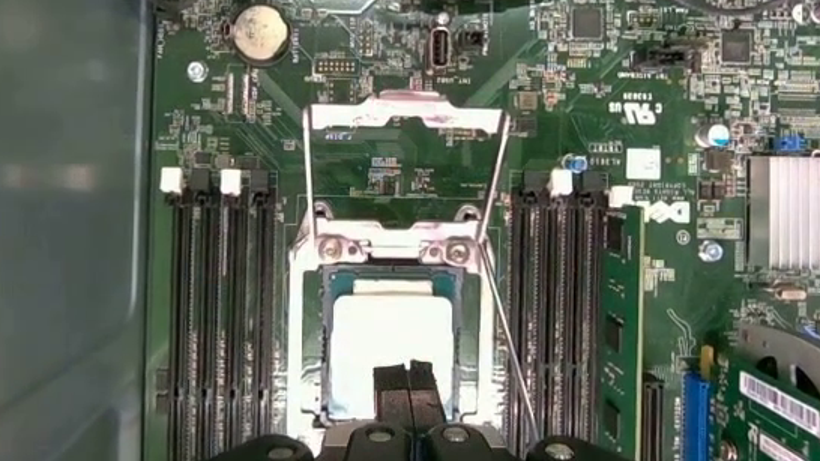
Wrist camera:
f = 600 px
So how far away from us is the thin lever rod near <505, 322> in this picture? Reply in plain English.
8.6in from the camera.
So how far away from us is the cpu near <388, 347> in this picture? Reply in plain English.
8.3in from the camera.
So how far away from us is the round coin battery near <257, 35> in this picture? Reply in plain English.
8.5in from the camera.
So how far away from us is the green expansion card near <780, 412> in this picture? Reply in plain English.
7.0in from the camera.
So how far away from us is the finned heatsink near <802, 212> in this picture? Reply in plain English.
8.4in from the camera.
